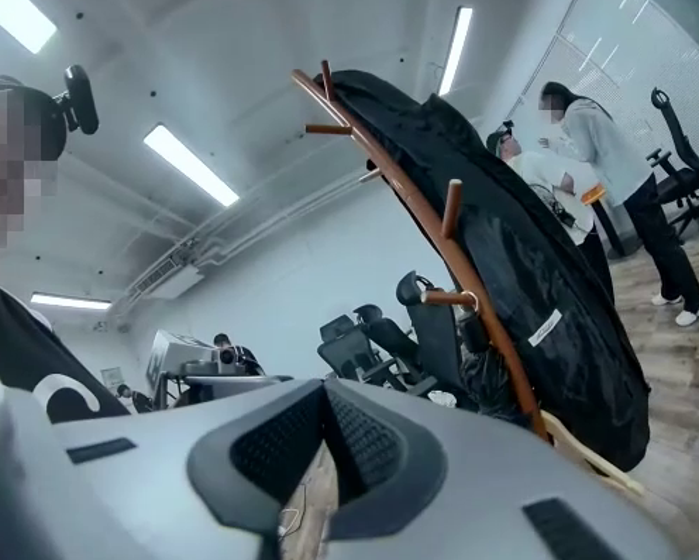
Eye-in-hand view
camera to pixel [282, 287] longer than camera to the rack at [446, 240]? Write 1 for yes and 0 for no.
1
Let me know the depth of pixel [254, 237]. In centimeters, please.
Estimated at 307.7 cm.
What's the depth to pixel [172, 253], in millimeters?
Roughly 2602 mm.
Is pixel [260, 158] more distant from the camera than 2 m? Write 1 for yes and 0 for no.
1
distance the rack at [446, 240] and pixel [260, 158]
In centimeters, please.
347.6 cm or so.
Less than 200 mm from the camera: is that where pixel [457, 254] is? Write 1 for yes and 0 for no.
0
